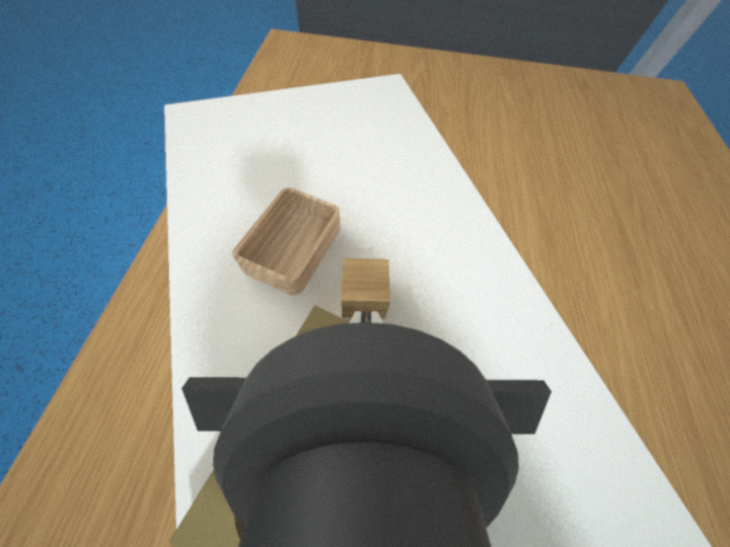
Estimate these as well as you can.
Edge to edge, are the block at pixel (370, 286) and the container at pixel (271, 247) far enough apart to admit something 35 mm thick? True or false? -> False.
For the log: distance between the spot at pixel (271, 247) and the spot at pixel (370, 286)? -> Roughly 87 mm.
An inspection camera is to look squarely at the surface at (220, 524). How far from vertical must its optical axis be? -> Roughly 0°.
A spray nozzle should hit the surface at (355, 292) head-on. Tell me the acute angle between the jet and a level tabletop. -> Roughly 90°.
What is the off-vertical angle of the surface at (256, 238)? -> Roughly 1°.
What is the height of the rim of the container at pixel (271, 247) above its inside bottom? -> Roughly 18 mm.
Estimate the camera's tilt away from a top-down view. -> Roughly 29°.
